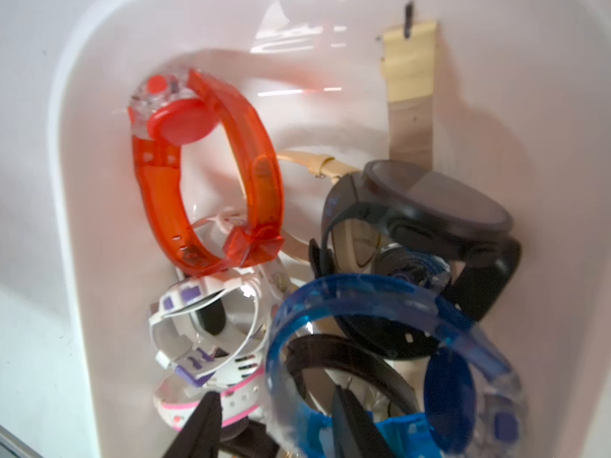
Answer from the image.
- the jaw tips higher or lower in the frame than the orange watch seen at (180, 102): lower
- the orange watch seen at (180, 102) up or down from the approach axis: up
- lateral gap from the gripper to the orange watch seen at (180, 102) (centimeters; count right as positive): -4
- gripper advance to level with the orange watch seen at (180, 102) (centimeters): 5
